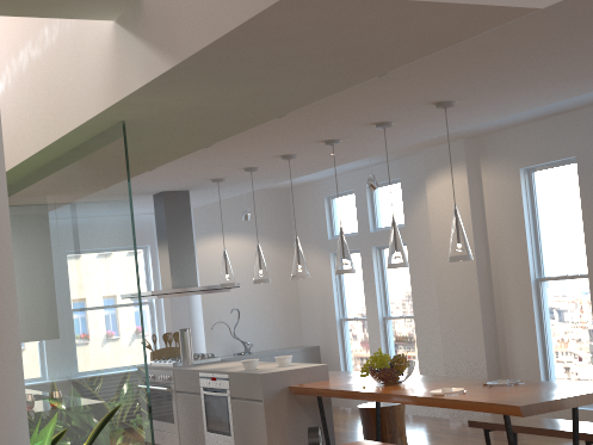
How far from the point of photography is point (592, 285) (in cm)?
860

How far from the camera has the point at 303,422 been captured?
8.37 meters

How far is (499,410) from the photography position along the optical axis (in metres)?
5.94

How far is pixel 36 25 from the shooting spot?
17.1 feet

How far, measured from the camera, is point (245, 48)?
137 inches

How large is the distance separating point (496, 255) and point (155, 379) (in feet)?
11.5

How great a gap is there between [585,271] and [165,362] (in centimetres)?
411

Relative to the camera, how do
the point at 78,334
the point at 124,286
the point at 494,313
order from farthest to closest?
1. the point at 494,313
2. the point at 78,334
3. the point at 124,286

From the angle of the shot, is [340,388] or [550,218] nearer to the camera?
[340,388]

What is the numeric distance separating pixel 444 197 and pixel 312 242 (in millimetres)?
3041

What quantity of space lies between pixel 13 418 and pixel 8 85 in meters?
2.67

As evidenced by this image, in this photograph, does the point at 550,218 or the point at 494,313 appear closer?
the point at 550,218

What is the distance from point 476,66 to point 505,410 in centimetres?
194

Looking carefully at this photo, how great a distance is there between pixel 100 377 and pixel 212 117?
139 cm

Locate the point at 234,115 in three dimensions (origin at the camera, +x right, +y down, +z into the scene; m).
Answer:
(-0.27, -0.48, 4.76)

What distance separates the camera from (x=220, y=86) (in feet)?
13.4

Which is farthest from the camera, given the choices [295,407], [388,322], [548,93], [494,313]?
[388,322]

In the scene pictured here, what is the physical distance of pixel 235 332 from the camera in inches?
507

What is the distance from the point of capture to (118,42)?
4.15 meters

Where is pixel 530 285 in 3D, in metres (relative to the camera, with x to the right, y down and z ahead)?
(2.08, 0.56, 9.31)

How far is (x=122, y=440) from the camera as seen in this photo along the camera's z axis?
4.91 m

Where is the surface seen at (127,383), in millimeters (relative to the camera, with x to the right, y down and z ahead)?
(-758, 724, 4797)

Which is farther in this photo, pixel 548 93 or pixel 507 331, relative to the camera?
pixel 507 331
